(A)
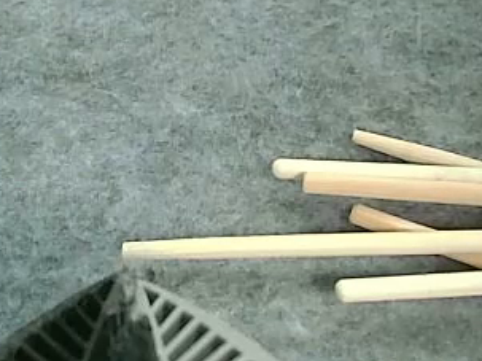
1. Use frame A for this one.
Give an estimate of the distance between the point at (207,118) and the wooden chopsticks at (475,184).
Around 74 millimeters
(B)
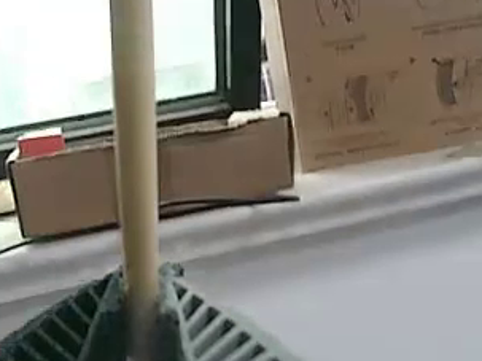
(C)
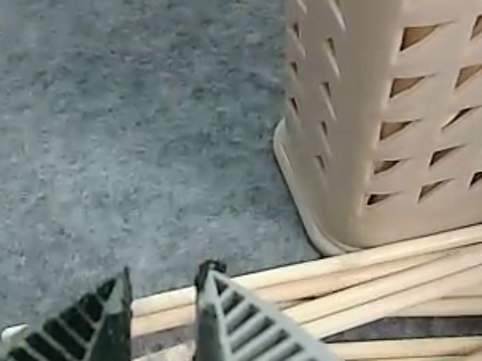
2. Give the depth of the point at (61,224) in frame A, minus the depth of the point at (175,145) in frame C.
-78 millimeters
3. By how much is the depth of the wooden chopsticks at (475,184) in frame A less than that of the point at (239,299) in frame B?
333 millimeters
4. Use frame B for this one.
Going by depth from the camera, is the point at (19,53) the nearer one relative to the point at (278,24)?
No
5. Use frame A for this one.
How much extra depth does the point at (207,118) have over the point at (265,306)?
Around 28 millimeters
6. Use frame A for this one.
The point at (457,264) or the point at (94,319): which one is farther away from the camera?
The point at (457,264)
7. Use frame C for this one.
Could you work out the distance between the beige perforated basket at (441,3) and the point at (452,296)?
Around 98 millimeters
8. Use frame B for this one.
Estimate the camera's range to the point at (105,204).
Around 444 millimeters
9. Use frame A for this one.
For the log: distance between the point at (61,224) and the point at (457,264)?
Around 103 millimeters
